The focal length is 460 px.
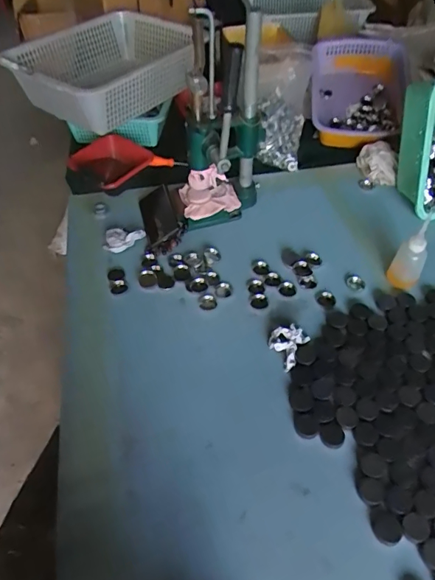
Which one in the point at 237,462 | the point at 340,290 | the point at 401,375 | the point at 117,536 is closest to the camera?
the point at 117,536

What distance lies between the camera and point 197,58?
2.493ft

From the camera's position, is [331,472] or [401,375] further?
[401,375]

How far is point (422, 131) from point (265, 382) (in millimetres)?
584

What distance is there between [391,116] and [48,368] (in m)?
1.277

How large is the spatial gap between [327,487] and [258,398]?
15.4 cm

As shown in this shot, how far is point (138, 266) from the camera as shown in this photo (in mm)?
893

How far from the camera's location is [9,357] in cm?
153.9

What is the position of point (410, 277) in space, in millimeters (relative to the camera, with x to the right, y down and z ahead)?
(346, -23, 818)

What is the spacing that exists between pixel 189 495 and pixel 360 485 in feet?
0.750

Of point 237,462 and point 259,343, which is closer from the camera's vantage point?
point 237,462

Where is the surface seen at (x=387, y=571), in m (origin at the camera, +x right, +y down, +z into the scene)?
(0.204, 0.338, 0.552)

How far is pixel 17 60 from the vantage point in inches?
42.06

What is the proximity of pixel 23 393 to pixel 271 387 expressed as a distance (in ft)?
3.478

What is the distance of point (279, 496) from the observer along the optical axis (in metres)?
0.609

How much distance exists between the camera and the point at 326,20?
143.5cm

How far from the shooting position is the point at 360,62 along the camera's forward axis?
4.068 ft

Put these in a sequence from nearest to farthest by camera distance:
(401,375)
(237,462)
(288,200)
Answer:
(237,462), (401,375), (288,200)

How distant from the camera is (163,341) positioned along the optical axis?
768mm

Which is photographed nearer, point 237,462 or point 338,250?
point 237,462

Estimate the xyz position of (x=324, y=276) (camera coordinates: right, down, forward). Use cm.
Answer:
(20.2, -2.5, 86.5)

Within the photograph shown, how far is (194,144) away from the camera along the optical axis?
2.740ft

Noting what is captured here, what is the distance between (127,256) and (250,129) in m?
0.345
